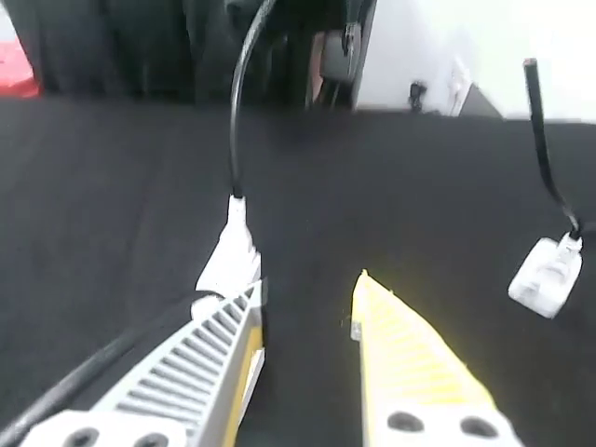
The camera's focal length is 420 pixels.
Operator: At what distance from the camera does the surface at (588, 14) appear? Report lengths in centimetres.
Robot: 81.1 cm.
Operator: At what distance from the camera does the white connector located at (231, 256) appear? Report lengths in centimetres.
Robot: 26.4 cm.
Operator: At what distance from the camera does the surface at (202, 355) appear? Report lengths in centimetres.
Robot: 9.7 cm.
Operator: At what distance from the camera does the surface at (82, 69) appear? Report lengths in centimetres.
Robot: 46.0 cm.
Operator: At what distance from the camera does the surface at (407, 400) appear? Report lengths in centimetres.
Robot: 8.3 cm.
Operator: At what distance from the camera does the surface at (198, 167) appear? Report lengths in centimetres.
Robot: 37.0 cm.
